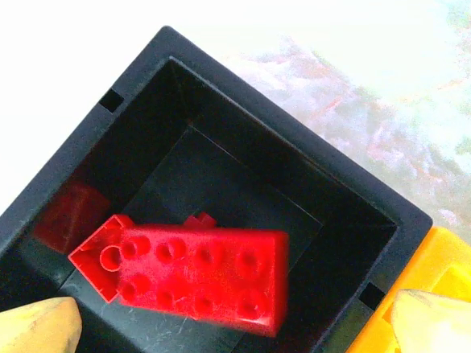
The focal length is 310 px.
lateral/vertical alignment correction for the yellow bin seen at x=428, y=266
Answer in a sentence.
For a straight-on approach to the yellow bin seen at x=428, y=266, shift the end effector 0.066 m right and 0.003 m up.
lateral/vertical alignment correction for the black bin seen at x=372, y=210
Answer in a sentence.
For a straight-on approach to the black bin seen at x=372, y=210, shift the end effector 0.049 m right and 0.018 m up.
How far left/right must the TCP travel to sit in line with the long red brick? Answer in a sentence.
The TCP must translate sideways to align with the long red brick, by 0.013 m left.
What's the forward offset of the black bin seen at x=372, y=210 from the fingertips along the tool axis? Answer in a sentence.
Looking down the gripper's axis, the fingertips are behind the black bin seen at x=372, y=210 by 0.028 m.
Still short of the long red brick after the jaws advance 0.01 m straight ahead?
yes
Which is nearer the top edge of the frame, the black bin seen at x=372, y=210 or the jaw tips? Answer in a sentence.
The black bin seen at x=372, y=210 is closer to the top edge than the jaw tips.
